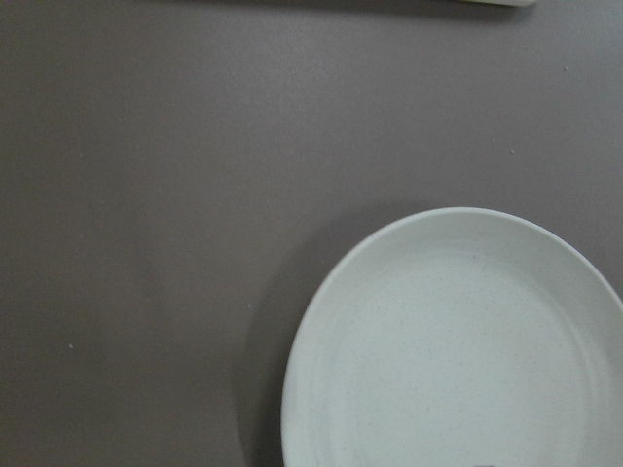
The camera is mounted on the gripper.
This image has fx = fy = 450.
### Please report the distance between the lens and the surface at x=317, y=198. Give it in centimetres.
25.8 centimetres

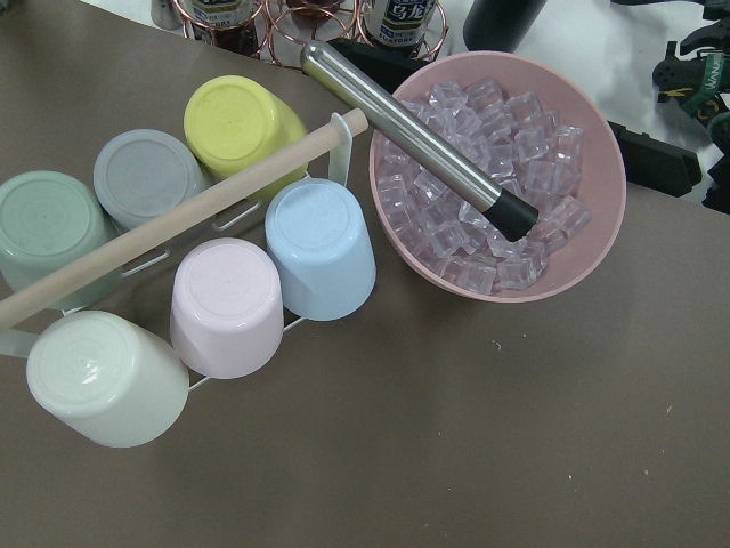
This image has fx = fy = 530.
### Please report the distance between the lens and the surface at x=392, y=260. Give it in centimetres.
47.3 centimetres

